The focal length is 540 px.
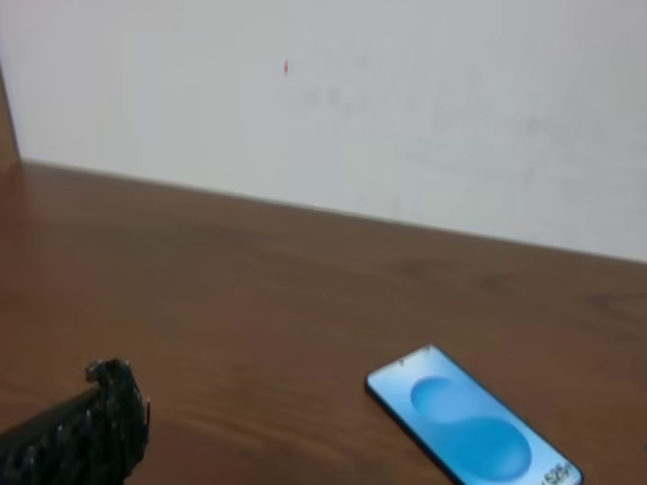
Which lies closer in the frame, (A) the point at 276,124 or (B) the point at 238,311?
(B) the point at 238,311

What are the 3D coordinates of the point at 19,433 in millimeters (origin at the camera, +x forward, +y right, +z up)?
(79, -40, -26)

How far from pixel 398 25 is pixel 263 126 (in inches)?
7.63

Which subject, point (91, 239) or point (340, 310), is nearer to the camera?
point (340, 310)

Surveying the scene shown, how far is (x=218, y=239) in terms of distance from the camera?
60.3 centimetres

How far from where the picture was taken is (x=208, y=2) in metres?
0.590

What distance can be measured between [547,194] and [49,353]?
1.653 feet

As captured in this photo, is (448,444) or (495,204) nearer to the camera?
(448,444)

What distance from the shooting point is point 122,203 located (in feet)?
2.177

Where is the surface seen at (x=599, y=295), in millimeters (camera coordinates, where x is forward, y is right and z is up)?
(542, 291, -56)

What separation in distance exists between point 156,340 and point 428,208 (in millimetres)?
335

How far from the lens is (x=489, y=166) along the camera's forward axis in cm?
59.5

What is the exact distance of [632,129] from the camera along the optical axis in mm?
536

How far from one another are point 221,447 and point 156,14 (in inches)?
18.32

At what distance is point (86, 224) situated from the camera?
614mm

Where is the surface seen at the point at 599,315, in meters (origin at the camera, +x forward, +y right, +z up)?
(0.512, 0.275, -0.073)

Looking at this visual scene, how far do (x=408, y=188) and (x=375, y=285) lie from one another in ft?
0.483

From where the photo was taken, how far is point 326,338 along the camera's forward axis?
470 millimetres

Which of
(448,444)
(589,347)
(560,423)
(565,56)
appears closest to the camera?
(448,444)

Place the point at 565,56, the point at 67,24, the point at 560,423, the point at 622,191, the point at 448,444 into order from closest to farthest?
1. the point at 448,444
2. the point at 560,423
3. the point at 565,56
4. the point at 622,191
5. the point at 67,24

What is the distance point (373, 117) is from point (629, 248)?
1.108 ft

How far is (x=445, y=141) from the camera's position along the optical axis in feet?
1.953

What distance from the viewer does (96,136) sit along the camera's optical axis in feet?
2.308
